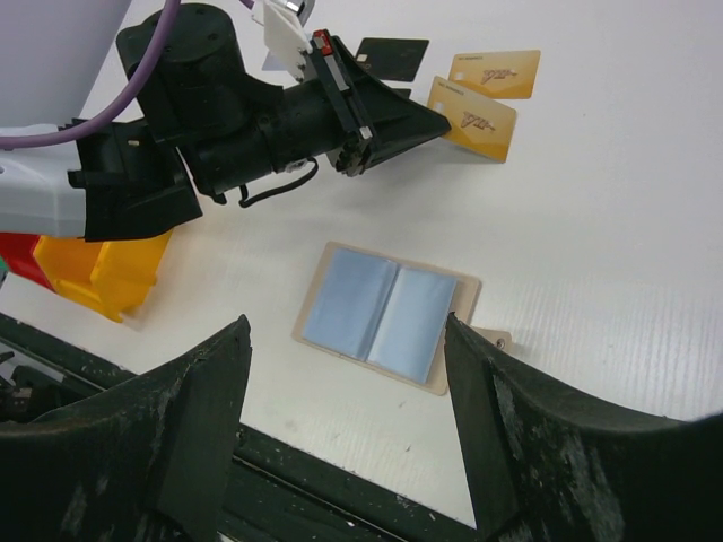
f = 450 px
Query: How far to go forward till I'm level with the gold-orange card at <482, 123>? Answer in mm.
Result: About 288 millimetres
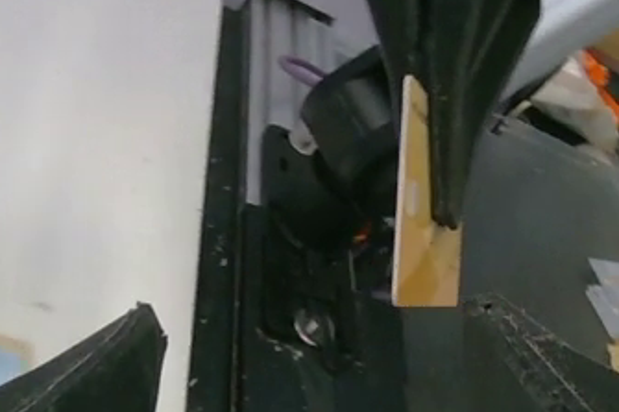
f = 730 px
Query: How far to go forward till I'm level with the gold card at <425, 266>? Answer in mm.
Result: About 34 millimetres
